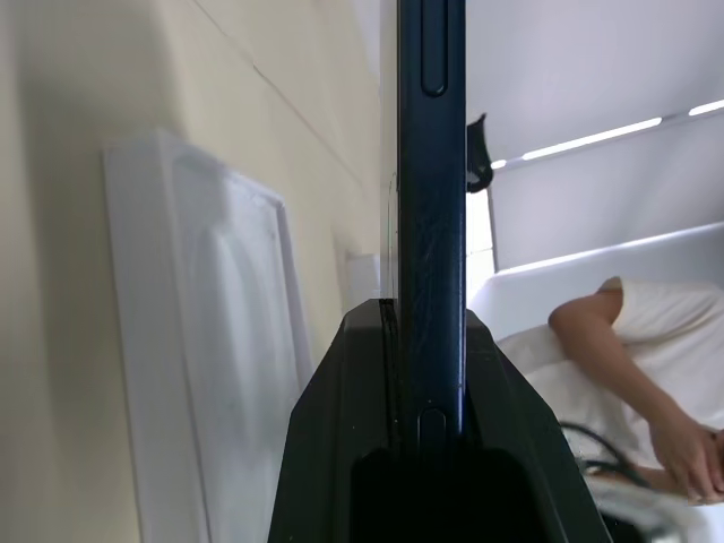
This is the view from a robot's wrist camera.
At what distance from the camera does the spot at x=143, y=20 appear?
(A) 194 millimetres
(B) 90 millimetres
(A) 194 millimetres

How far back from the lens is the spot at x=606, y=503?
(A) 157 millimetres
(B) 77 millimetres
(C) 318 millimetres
(A) 157 millimetres

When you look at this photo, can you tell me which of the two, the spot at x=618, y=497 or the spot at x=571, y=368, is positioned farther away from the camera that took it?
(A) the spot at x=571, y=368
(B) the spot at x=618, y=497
(A) the spot at x=571, y=368

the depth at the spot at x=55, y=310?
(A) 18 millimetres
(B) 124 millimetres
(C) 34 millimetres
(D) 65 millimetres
(B) 124 millimetres

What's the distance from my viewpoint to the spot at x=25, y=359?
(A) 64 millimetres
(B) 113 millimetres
(B) 113 millimetres

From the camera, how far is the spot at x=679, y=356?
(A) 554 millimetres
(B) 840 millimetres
(B) 840 millimetres

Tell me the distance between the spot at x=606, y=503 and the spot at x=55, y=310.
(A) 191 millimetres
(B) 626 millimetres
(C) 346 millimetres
(A) 191 millimetres

